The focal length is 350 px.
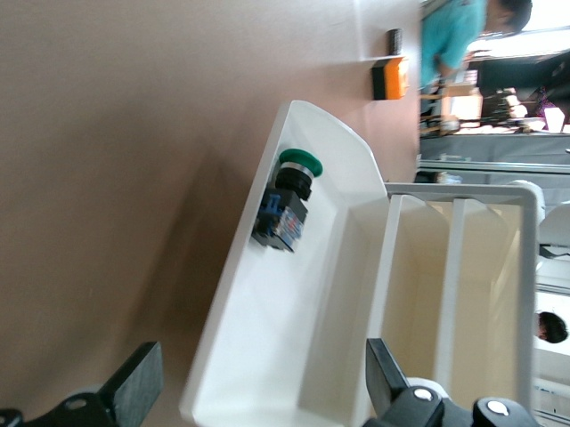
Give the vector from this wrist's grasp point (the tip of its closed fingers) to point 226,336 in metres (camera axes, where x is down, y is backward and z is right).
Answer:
(0.033, -0.111, -0.039)

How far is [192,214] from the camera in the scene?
323 mm

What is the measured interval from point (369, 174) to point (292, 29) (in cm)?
23.0

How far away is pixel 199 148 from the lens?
1.061 ft

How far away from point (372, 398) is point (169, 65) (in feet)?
0.912

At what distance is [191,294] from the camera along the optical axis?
331mm

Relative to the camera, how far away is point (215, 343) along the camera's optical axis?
0.237 m

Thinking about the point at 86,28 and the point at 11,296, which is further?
the point at 86,28

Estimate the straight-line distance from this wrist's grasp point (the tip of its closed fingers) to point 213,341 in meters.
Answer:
0.086

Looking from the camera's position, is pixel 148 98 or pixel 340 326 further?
pixel 340 326

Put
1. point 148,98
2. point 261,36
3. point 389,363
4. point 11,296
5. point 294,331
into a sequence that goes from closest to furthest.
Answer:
point 389,363
point 11,296
point 148,98
point 294,331
point 261,36

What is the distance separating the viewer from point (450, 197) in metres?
0.384

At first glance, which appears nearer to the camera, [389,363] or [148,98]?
[389,363]

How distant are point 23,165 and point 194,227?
15.1 centimetres

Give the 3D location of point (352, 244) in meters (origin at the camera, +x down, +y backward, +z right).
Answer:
(0.035, -0.452, 0.084)

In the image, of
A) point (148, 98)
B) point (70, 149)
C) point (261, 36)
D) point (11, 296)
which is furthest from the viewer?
point (261, 36)

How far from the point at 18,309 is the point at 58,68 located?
14.6 cm

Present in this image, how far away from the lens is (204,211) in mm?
337

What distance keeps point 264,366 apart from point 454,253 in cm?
22.3

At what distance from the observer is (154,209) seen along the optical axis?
28.2cm

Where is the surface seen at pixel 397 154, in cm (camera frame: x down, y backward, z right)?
(-21.8, -119.1, 38.0)

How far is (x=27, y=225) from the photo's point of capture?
20.0 centimetres

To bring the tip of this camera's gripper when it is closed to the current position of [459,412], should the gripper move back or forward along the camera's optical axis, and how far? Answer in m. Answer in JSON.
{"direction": "back", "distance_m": 0.061}

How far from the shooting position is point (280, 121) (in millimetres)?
288

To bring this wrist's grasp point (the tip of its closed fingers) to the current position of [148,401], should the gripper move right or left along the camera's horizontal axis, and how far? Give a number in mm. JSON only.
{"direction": "left", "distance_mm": 45}

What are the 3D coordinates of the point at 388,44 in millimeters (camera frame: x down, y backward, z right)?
(-475, -937, 276)

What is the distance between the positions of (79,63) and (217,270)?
0.726 feet
